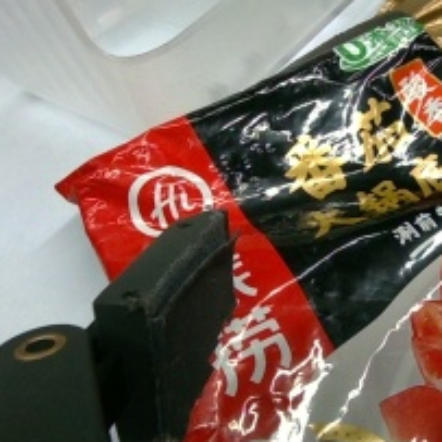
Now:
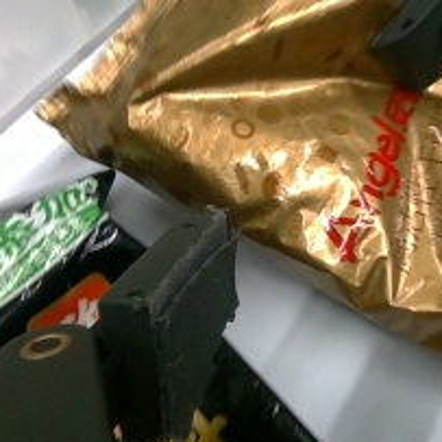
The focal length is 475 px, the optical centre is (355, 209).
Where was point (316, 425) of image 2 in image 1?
out of view
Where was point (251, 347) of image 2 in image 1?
out of view
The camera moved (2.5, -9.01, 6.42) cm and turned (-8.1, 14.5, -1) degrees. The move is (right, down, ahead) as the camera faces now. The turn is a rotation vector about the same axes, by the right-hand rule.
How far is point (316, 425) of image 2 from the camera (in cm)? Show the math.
Same point in image 1: out of view, so can't triangulate
Depth by eye ~ 12.3 cm
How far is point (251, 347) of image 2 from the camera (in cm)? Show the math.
Same point in image 1: out of view, so can't triangulate
Depth by eye ~ 13.1 cm
